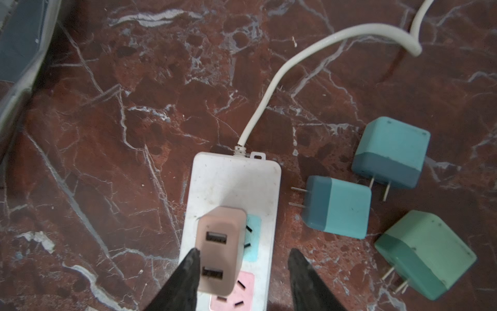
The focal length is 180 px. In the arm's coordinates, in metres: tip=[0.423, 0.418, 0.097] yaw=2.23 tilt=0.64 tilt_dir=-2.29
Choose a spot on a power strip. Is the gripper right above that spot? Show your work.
Power strip: pixel (233, 182)
Where the gripper would land: (248, 243)
Gap right in the picture ≈ -0.016 m
Gap up in the picture ≈ 0.039 m
Picture right, in the arm's axes = (cos(yaw), sin(yaw)) = (cos(2.23), sin(2.23)) = (-0.612, 0.790)
Picture up, in the arm's axes = (-sin(yaw), cos(yaw)) = (-0.790, -0.612)
Move = gap right × picture right + gap up × picture up = -0.016 × (-0.612, 0.790) + 0.039 × (-0.790, -0.612) = (-0.021, -0.037) m
Goal = tip + move = (0.423, 0.418) + (-0.021, -0.037) = (0.402, 0.381) m
Length of the move = √((-0.021)² + (-0.037)²) = 0.043 m
Lined up (within 0.02 m)? 0.043 ≥ 0.02, so no
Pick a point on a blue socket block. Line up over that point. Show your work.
Blue socket block: pixel (389, 158)
Where the gripper would land: (248, 243)
Gap right in the picture ≈ 0.110 m
Gap up in the picture ≈ 0.056 m
Picture right, in the arm's axes = (cos(yaw), sin(yaw)) = (cos(2.23), sin(2.23)) = (-0.612, 0.790)
Picture up, in the arm's axes = (-sin(yaw), cos(yaw)) = (-0.790, -0.612)
Move = gap right × picture right + gap up × picture up = 0.110 × (-0.612, 0.790) + 0.056 × (-0.790, -0.612) = (-0.112, 0.053) m
Goal = tip + move = (0.423, 0.418) + (-0.112, 0.053) = (0.311, 0.471) m
Length of the move = √((-0.112)² + 0.053²) = 0.124 m
Lined up before moving (within 0.02 m)? 0.124 ≥ 0.02, so no
